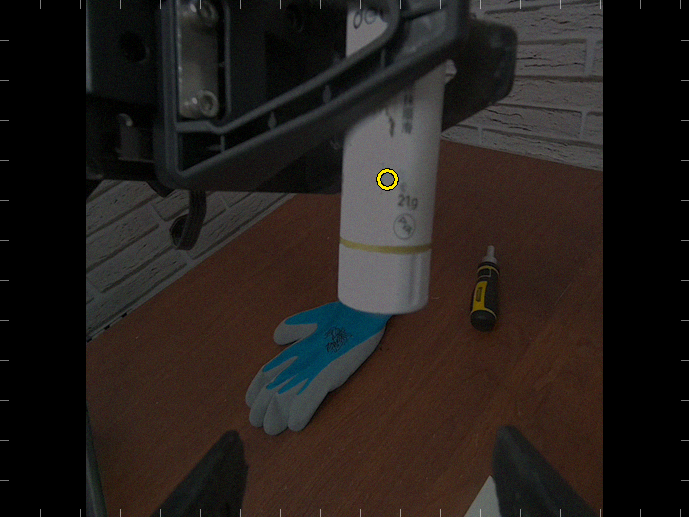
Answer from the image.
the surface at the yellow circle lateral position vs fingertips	0.006 m to the right
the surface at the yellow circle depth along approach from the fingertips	0.019 m
